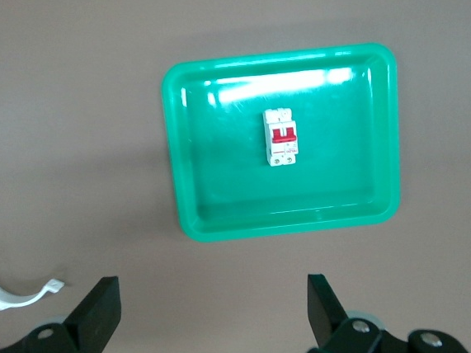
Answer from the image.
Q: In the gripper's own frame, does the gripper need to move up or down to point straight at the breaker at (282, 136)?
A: Up.
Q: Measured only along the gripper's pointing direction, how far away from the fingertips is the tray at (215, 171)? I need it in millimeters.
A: 333 millimeters.
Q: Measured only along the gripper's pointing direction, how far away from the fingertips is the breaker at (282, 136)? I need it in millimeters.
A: 264 millimeters.
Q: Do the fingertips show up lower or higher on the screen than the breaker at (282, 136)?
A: Lower.
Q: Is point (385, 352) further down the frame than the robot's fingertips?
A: Yes.
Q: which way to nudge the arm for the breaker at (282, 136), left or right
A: Right.
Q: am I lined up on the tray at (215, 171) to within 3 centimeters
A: Yes.
